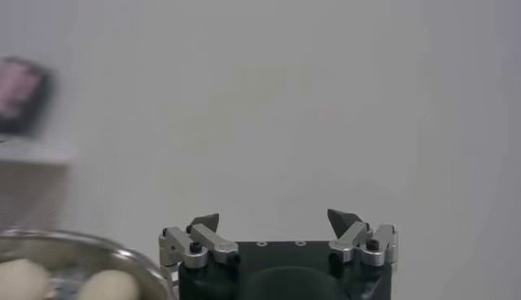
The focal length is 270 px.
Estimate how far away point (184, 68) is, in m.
0.747
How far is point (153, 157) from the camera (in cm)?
72.8
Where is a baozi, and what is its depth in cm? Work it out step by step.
Pixel: (110, 284)
Opposite edges: (85, 284), (137, 284)
Apparent size = 137 - 85 = 52 px
Actual size: about 7.1 cm
Depth = focal length * actual size / apparent size = 270 * 7.1 / 52 = 36.9 cm
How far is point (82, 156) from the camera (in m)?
0.845
